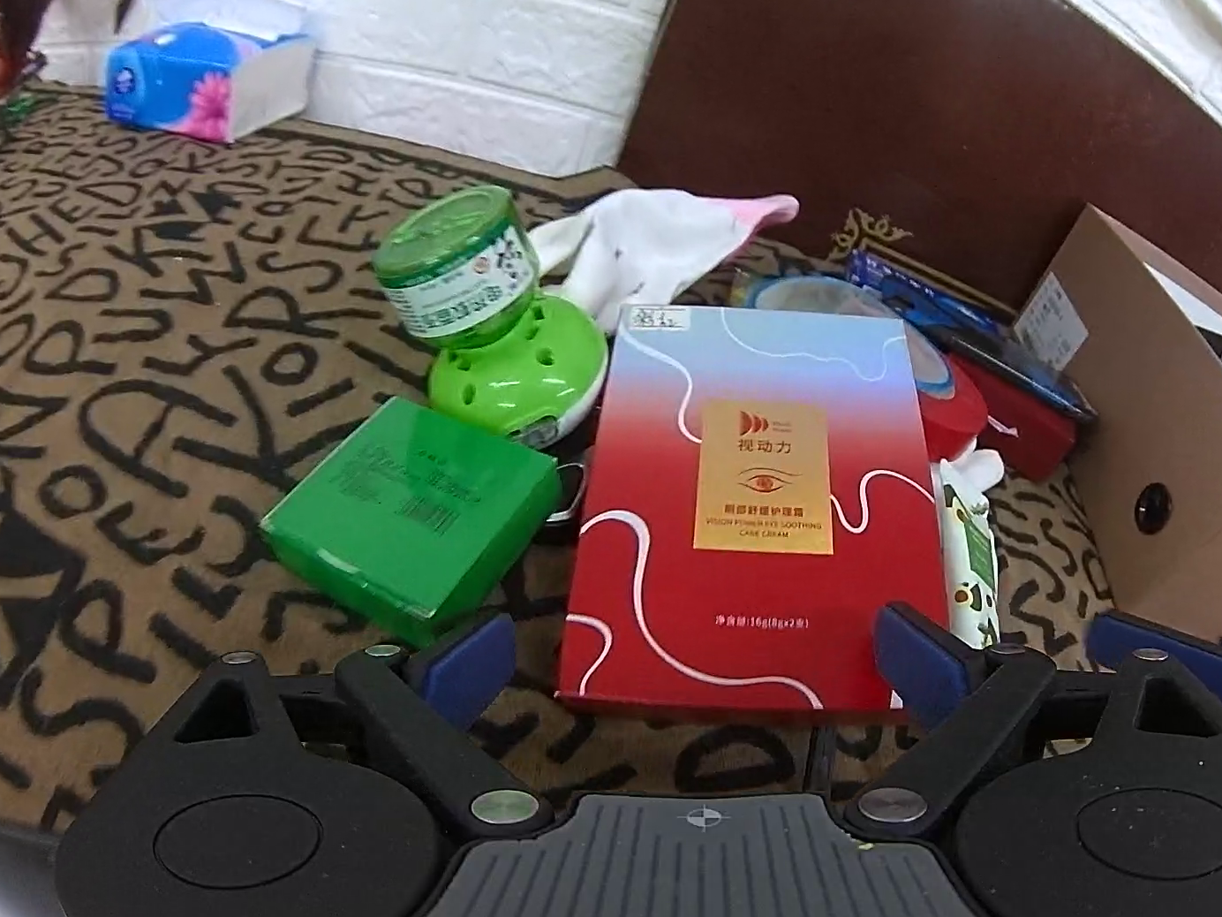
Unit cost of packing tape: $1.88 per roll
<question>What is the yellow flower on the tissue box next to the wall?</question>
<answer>The flower is pink, not yellow.</answer>
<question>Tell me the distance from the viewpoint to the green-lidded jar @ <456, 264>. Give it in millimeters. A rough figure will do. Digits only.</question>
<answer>162</answer>
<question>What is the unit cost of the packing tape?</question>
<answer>The packing tape costs $1.88 per roll.</answer>
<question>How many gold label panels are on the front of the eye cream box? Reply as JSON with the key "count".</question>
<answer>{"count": 1}</answer>
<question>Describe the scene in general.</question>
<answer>A cluttered surface covered with a brown cloth patterned in black letters holds various boxes and small items in front of a gripper. There is a flat packaged cream, a green box, a green jar resting on a bright green object, and a white cloth. A white brick-patterned wall and a dark brown panel stand behind them.</answer>
